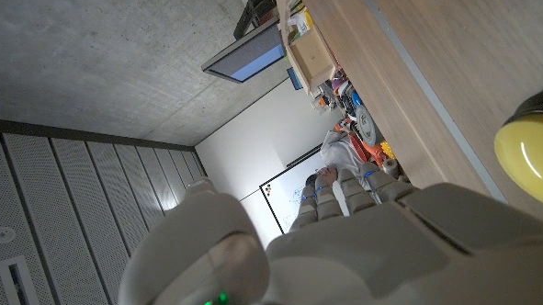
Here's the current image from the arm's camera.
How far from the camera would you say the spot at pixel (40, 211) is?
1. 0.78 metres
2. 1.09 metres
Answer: 2. 1.09 metres
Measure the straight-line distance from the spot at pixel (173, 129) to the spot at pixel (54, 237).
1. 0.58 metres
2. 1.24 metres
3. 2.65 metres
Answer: 2. 1.24 metres
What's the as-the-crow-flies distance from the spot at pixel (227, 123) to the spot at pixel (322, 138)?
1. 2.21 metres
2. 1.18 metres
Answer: 2. 1.18 metres
